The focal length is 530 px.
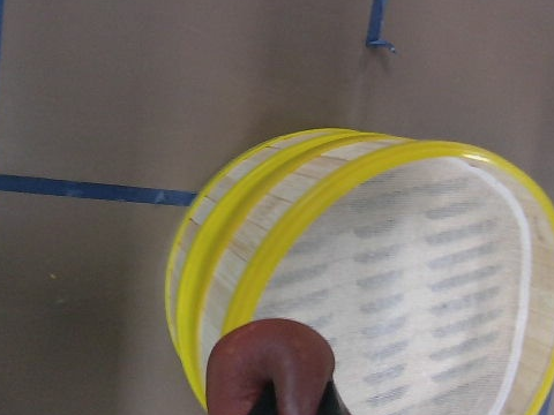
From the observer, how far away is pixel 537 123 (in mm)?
462

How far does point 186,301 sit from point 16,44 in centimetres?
17.9

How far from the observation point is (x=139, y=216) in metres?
0.35

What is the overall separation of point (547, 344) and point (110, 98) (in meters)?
0.32

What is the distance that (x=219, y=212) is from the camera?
0.985 ft

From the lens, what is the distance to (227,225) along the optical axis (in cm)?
28.6

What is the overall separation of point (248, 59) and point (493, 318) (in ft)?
0.77

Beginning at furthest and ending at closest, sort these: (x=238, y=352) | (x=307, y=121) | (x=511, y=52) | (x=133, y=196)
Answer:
(x=511, y=52), (x=307, y=121), (x=133, y=196), (x=238, y=352)

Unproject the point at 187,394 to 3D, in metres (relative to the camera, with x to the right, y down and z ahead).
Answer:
(-0.064, 0.135, 0.377)

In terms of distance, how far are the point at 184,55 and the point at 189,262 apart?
135 millimetres

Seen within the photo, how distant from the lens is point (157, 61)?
33.7 centimetres

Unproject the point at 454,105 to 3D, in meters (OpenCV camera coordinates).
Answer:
(0.138, -0.080, 0.427)

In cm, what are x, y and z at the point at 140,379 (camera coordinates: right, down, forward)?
(-9.5, 12.0, 36.3)

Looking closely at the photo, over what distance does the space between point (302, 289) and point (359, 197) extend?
0.209 feet

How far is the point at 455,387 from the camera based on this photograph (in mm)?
349

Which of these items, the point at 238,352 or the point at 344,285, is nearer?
the point at 238,352

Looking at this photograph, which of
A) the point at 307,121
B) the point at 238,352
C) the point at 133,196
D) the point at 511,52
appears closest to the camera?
the point at 238,352

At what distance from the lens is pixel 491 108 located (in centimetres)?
44.1

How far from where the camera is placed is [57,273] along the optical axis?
333 millimetres

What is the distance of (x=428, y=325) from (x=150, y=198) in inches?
7.72

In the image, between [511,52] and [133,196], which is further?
[511,52]

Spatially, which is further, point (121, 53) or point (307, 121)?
point (307, 121)

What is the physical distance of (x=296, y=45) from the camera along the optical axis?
1.216 feet
